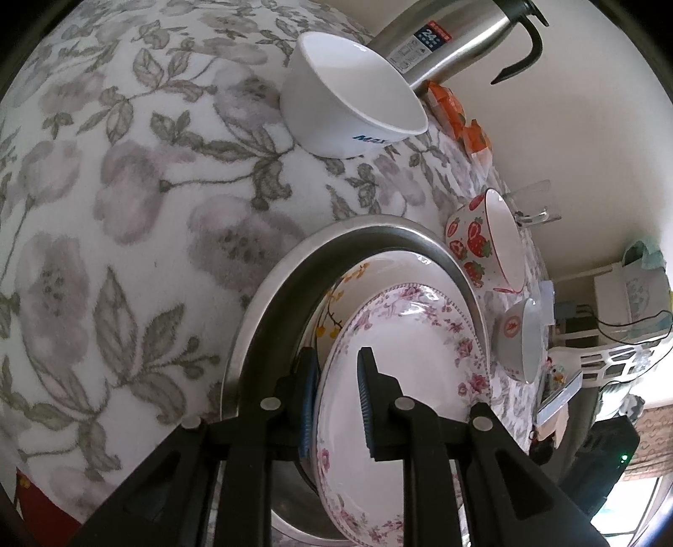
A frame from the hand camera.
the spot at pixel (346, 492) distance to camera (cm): 12
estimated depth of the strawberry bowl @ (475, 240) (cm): 21
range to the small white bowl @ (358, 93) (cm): 19
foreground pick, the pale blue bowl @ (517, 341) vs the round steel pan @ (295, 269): round steel pan
